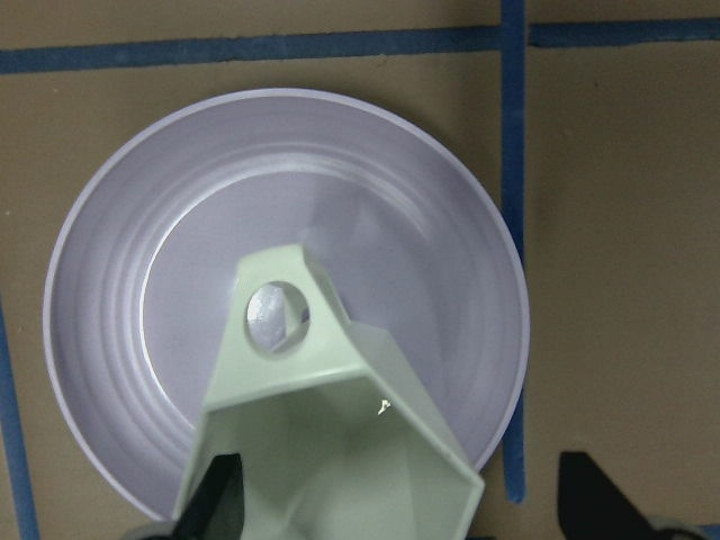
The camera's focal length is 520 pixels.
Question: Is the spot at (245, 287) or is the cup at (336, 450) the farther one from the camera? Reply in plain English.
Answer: It would be the cup at (336, 450).

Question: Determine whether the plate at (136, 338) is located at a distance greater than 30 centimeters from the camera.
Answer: No.

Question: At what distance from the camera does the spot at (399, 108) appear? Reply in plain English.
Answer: The spot at (399, 108) sits about 22.3 centimeters away.

